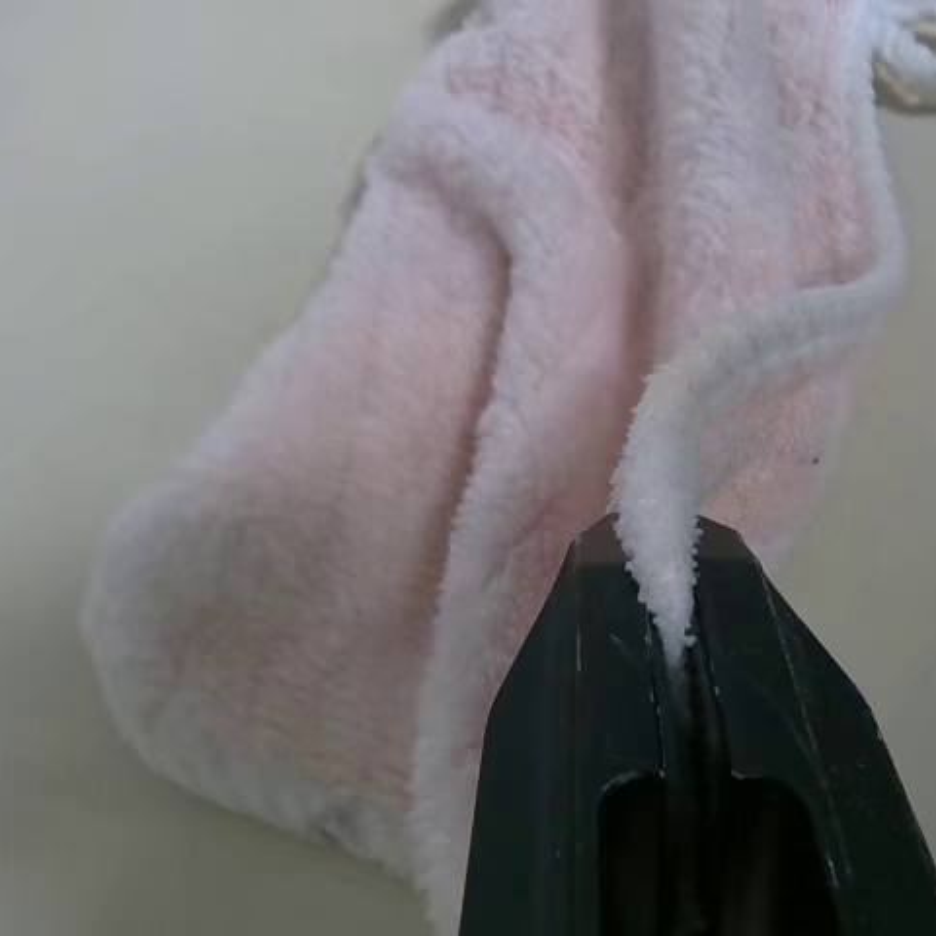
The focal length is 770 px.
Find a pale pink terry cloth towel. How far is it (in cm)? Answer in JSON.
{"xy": [330, 580], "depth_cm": 10.8}
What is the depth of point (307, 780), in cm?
9.9
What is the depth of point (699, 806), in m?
0.061
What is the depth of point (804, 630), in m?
0.067
